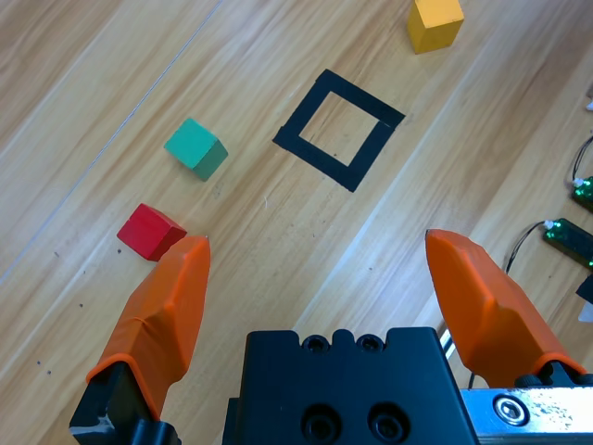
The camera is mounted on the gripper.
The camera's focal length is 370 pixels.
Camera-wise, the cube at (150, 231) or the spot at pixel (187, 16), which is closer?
The cube at (150, 231).
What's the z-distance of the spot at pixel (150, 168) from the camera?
15.6 in.
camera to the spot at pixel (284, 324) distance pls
14.0 in.
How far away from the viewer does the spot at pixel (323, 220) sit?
14.6 in.
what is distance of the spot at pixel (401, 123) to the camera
15.1 in.
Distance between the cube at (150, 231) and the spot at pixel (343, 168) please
7.9 in.
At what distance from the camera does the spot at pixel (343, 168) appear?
15.0 in.
